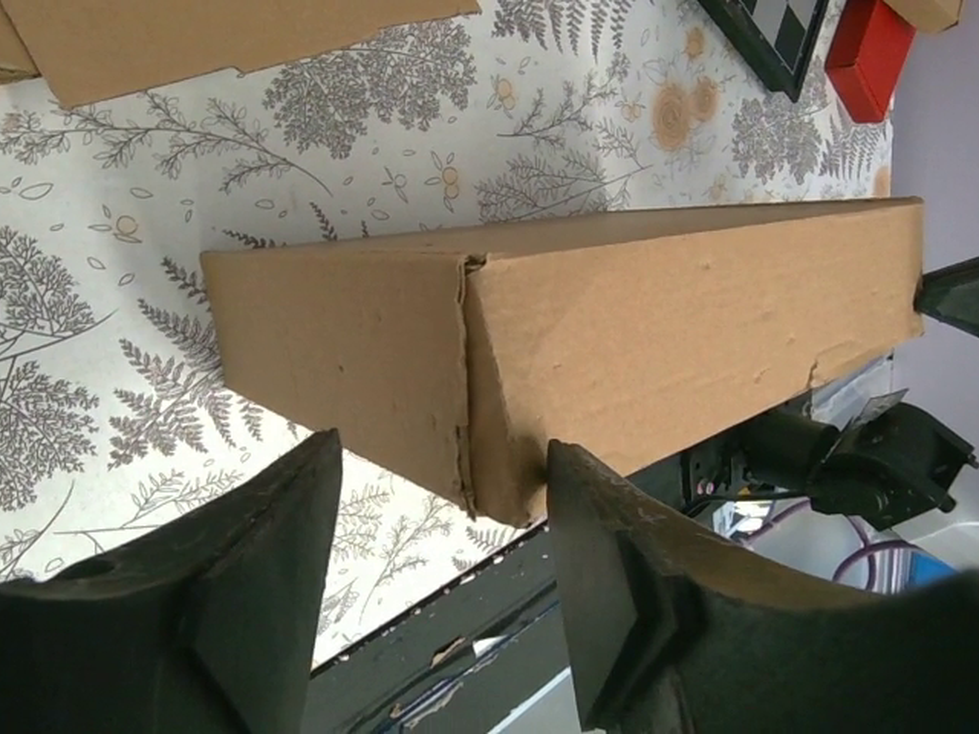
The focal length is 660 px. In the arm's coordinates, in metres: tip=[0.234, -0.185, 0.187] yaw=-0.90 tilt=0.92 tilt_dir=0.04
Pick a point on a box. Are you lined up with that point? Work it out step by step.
Box: pixel (611, 332)
Where the gripper would land if lowered straight down: (201, 361)
Gap right in the picture ≈ 0.046 m
Gap up in the picture ≈ 0.026 m
Picture right, in the arm's axes = (cos(yaw), sin(yaw)) = (cos(-0.90), sin(-0.90)) = (0.622, -0.783)
Picture up, in the arm's axes = (-sin(yaw), cos(yaw)) = (0.783, 0.622)
Move = gap right * picture right + gap up * picture up = 0.046 * (0.622, -0.783) + 0.026 * (0.783, 0.622) = (0.049, -0.020) m
Goal = tip + move = (0.234, -0.185) + (0.049, -0.020) = (0.283, -0.205) m
Length of the move = sqrt(0.049^2 + (-0.020)^2) = 0.053 m
Lined up (within 0.02 m)? 0.053 >= 0.02, so no
